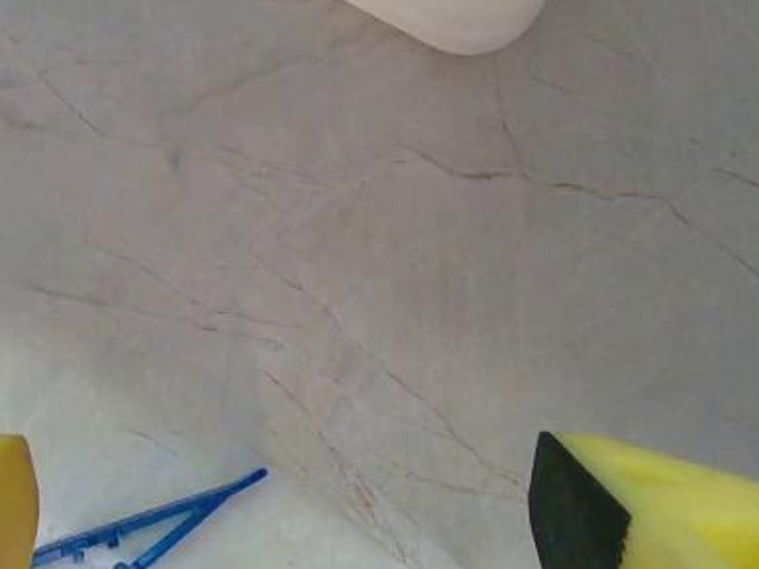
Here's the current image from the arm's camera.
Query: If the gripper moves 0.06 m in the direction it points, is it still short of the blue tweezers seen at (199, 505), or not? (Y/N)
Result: Y
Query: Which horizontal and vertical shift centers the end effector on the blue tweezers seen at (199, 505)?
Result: 0.021 m left; 0.098 m down
